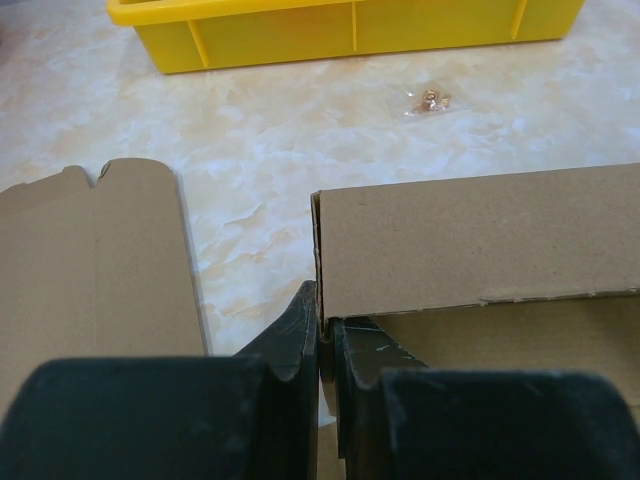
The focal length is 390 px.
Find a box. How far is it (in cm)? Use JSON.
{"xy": [196, 34], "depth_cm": 29.7}
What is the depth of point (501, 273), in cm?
10.0
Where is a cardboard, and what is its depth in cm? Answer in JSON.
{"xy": [96, 284], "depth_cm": 21.5}
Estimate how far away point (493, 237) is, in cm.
10.6
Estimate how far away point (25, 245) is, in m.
0.234
